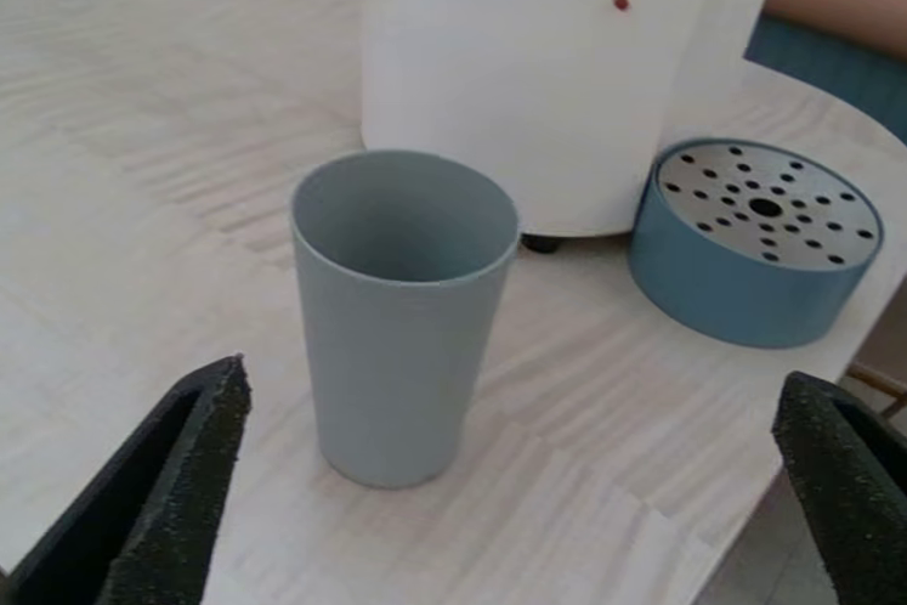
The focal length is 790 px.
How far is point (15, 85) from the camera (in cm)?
53.4
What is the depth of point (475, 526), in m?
0.322
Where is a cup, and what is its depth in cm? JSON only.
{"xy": [400, 315], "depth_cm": 25.7}
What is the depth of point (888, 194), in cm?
54.7
